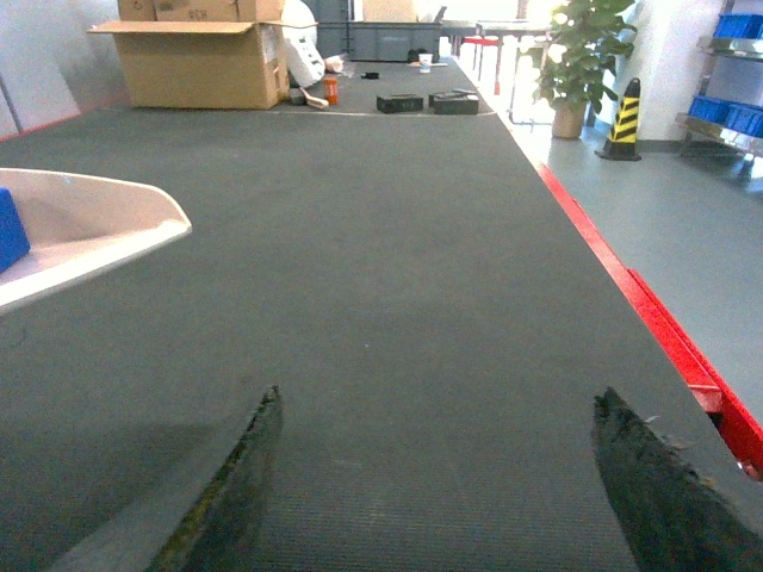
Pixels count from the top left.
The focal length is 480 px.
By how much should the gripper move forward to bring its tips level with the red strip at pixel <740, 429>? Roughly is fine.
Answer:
Something like 0.20 m.
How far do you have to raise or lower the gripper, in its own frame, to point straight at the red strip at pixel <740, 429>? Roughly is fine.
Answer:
Move the gripper 0.22 m down.
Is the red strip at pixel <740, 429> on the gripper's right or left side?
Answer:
Confirmed: right.
